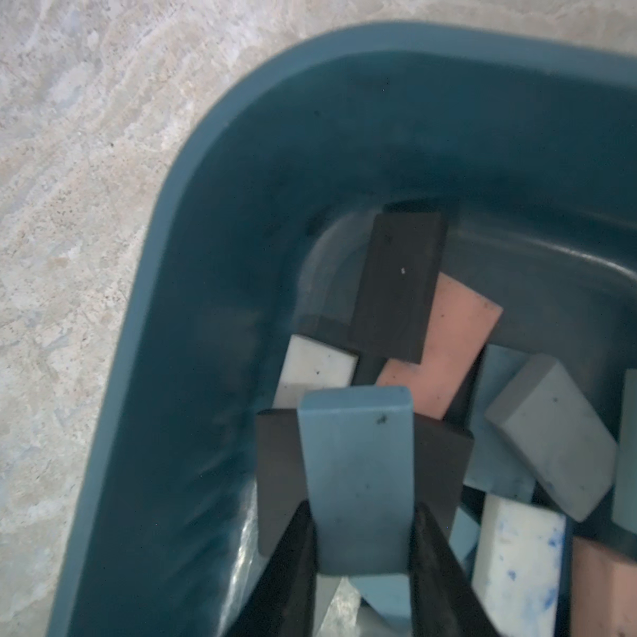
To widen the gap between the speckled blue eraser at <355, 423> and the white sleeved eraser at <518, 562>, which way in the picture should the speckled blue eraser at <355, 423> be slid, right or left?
Left.

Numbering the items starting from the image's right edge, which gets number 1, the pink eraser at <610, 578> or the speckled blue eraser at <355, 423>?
The pink eraser.

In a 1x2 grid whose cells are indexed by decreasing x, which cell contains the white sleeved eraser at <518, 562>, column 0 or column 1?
Column 0.

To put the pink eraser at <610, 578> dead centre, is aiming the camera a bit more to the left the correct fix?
No.

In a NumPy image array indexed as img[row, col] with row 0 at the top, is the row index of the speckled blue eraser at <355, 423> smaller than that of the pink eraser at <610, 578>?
Yes.

